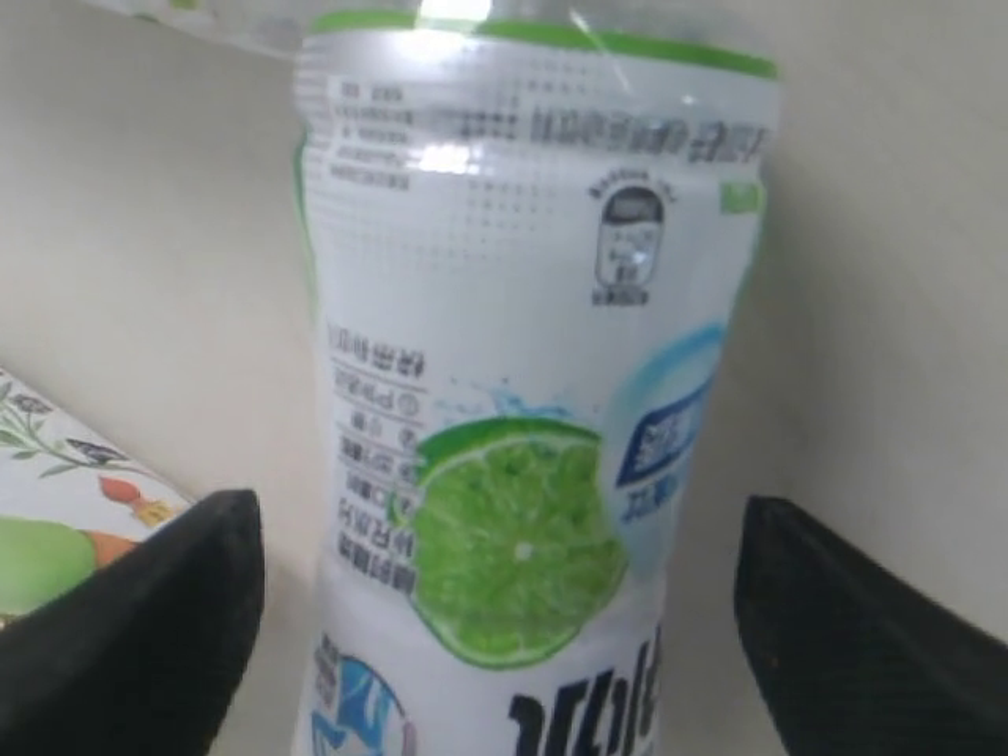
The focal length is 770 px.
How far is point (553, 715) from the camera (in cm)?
10.8
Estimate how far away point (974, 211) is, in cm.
13.5
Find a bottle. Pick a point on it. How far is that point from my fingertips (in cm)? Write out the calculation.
Where the fingertips would meet: at (511, 548), depth ≈ 12.0 cm
Bottle: at (533, 197), depth ≈ 8.6 cm
Forward = object depth - fingertip depth = 8.6 - 12.0 = -3.4 cm
Right of the fingertips ≈ 0.2 cm
Down from the fingertips ≈ -4.8 cm
Total distance = sqrt(forward^2 + right^2 + down^2) = sqrt((-3.4)^2 + 0.2^2 + (-4.8)^2) = 5.9 cm
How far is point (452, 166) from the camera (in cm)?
8.7
